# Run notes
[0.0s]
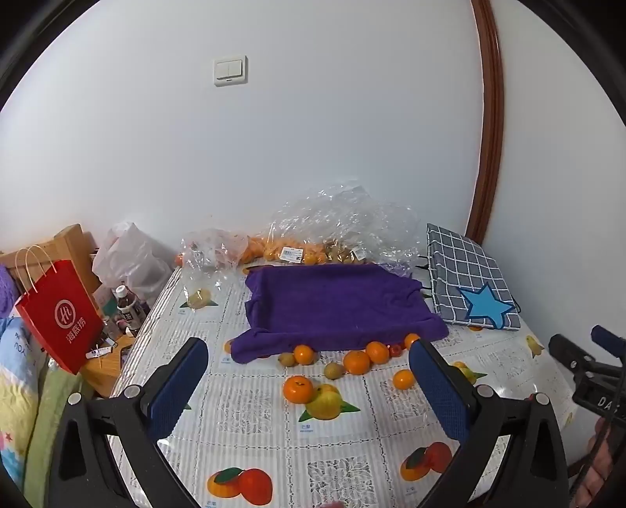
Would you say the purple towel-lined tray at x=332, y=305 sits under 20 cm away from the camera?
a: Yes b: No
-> b
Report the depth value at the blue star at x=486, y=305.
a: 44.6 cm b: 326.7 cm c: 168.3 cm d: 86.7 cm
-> a
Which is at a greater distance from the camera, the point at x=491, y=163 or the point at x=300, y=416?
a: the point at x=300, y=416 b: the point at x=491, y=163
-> b
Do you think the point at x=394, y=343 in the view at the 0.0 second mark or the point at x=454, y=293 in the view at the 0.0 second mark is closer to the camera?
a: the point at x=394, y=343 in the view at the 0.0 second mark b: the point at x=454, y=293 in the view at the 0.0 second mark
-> a
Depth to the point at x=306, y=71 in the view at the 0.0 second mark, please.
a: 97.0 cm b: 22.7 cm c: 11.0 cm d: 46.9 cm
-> d
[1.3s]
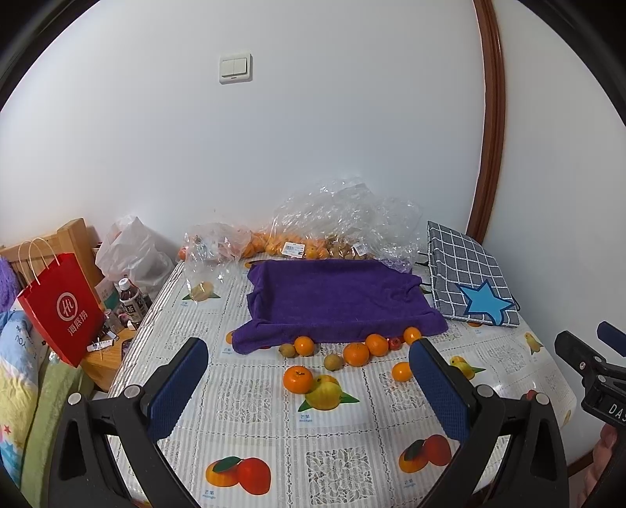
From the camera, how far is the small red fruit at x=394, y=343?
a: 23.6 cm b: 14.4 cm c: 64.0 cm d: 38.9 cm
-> d
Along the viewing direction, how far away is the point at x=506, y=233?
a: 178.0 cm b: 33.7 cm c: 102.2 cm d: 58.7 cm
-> d
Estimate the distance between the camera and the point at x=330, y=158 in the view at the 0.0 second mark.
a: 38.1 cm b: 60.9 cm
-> b
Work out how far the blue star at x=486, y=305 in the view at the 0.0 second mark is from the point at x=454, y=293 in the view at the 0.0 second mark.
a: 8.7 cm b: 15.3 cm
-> a
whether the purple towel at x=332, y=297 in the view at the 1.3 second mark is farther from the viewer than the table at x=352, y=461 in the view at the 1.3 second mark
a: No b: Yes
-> b
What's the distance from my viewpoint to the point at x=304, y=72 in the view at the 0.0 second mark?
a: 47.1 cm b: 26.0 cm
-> a
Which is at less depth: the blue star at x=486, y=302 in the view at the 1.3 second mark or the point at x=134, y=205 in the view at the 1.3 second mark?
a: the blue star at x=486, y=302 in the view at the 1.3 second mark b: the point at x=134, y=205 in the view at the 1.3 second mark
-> a
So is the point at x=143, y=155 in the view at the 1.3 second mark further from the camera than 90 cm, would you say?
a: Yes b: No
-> b
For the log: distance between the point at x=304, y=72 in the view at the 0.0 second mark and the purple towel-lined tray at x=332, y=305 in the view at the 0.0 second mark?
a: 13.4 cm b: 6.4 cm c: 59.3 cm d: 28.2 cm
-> c
